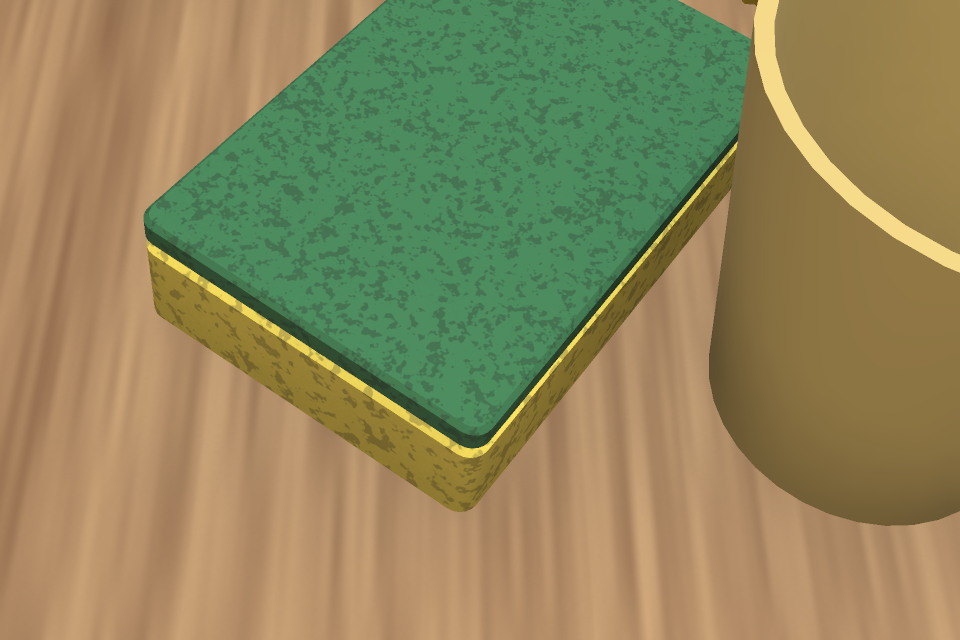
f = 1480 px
Question: What's the camera depth reading for the sponge at pixel (453, 218)?
Answer: 258 mm

Question: Is point (701, 0) in front of point (492, 97), as seen from the camera?
Answer: No

Question: How far is point (701, 0) located from the sponge at pixel (453, 218)?
Answer: 114 mm

